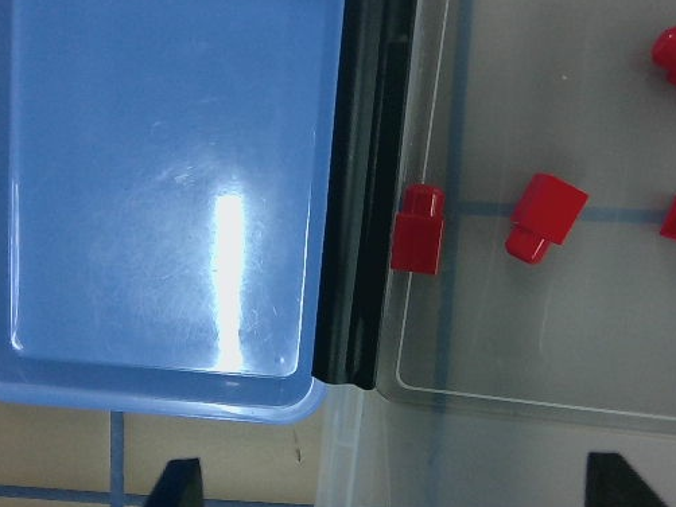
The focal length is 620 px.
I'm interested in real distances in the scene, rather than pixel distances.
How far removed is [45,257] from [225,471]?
0.679 feet

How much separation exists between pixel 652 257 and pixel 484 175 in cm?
13.3

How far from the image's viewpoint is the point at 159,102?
43.4 cm

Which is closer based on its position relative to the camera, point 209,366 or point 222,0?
point 222,0

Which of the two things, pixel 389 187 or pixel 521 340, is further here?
pixel 521 340

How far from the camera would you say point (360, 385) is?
0.269 metres

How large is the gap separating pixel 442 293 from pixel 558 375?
0.343 feet

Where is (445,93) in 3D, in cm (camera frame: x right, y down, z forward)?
(7.3, -11.0, 42.7)

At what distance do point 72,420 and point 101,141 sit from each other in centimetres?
21.0

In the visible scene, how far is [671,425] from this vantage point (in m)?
0.457

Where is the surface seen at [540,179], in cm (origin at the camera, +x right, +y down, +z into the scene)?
(13.2, -4.8, 40.5)

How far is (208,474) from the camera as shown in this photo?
1.562 feet

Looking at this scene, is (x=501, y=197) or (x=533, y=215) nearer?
(x=533, y=215)

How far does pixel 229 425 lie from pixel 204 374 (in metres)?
0.044

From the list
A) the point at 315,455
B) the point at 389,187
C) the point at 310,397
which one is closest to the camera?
the point at 389,187

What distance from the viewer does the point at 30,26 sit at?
42.9cm

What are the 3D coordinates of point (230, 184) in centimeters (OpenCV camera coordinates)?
(-7.6, -4.9, 44.1)

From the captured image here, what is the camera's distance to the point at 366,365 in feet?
0.877

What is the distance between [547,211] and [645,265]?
99 mm

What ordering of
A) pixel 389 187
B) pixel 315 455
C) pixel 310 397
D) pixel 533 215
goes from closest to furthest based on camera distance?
pixel 389 187 → pixel 533 215 → pixel 310 397 → pixel 315 455

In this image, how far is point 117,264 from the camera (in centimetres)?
45.2

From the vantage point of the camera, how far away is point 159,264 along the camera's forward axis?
0.451 metres

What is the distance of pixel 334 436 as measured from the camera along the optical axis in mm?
287
